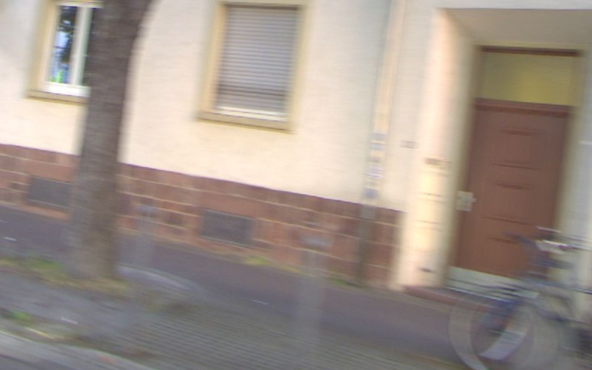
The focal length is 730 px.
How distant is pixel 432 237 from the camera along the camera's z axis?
9.51 meters

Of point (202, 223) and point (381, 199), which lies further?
point (202, 223)

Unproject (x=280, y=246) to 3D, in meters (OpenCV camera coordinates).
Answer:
(-0.23, 0.78, 9.80)

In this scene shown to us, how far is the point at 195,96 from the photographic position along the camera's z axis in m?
10.3

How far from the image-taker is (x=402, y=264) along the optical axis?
9309mm

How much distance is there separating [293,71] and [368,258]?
2576 millimetres

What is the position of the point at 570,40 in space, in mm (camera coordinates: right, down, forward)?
(3173, -1656, 9115)

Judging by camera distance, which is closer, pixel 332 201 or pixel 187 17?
pixel 332 201

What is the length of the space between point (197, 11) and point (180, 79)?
38.4 inches

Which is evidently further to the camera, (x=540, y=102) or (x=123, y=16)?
(x=540, y=102)

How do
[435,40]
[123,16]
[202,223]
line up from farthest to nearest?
[202,223] → [435,40] → [123,16]

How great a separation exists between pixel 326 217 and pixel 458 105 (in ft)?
7.04

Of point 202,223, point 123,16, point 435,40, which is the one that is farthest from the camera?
point 202,223

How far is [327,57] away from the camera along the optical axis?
9704 millimetres

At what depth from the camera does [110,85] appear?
6640 mm

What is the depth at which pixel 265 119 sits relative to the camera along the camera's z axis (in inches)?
401

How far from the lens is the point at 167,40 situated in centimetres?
1044

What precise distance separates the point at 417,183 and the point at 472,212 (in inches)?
37.2

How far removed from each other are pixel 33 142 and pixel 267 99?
12.7 ft

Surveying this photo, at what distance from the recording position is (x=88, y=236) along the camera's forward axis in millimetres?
6757

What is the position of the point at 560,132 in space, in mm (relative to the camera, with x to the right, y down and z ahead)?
(3128, -628, 9397)

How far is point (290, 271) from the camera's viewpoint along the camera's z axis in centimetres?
955

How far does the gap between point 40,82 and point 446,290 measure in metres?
6.72
